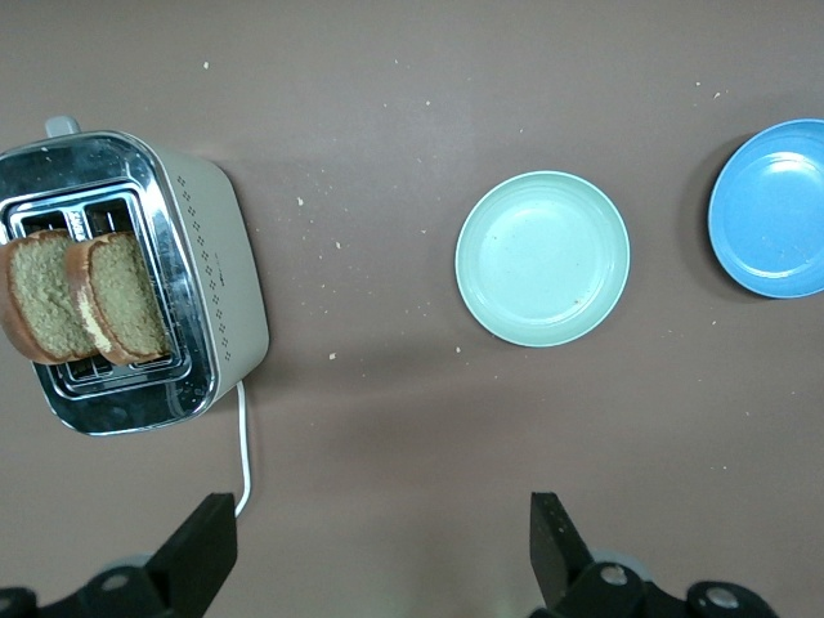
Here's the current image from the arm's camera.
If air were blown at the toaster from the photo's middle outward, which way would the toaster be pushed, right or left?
left

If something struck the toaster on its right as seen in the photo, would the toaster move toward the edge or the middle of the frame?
the edge

